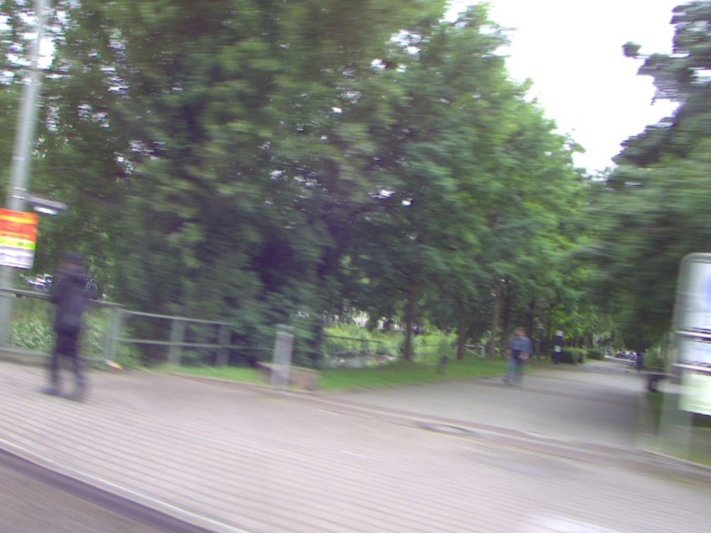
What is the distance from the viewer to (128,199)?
42.9 ft

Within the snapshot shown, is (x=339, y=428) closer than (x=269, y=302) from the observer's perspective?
Yes

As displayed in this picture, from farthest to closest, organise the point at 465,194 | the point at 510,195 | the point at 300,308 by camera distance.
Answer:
the point at 510,195, the point at 465,194, the point at 300,308

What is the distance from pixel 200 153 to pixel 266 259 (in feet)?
19.8

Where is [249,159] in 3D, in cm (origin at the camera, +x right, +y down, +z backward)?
(-196, -187, -1200)

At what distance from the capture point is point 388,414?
9.85m

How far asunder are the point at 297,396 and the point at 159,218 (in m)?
4.56

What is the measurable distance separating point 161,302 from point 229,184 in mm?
2625

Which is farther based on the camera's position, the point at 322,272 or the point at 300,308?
the point at 322,272

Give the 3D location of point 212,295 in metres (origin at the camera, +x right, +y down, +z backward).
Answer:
(-2.93, 0.57, -13.17)

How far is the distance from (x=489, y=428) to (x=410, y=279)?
672 inches

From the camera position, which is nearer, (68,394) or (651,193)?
(68,394)

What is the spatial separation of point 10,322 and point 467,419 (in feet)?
24.5

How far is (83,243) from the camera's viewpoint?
50.8 ft

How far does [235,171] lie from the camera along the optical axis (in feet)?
39.7

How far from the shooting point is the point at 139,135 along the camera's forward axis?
486 inches

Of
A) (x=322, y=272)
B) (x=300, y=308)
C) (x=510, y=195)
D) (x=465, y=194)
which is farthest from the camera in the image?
(x=510, y=195)

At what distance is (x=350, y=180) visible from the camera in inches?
576

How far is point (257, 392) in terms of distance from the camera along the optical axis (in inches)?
393

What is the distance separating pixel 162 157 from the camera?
1323cm

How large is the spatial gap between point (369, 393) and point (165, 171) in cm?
571

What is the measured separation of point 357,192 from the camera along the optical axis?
14.7 meters

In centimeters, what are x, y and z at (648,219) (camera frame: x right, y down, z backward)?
(496, -76, -1251)
